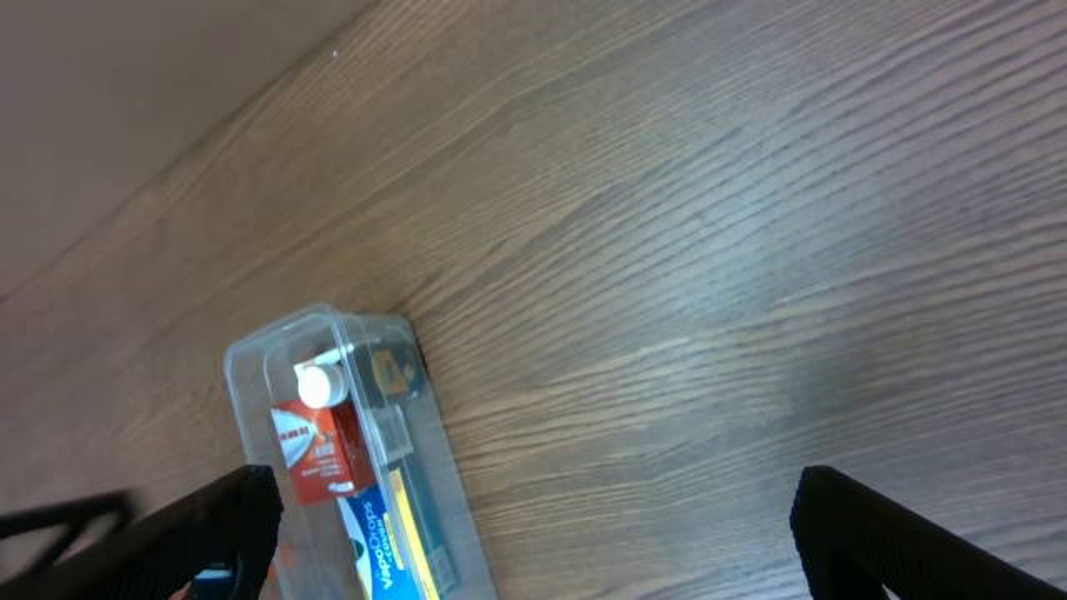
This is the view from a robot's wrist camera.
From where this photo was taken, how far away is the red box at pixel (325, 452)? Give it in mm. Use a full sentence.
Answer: The picture puts the red box at pixel (325, 452) at a depth of 437 mm.
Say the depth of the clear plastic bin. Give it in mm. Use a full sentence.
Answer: From the lens, the clear plastic bin is about 419 mm away.
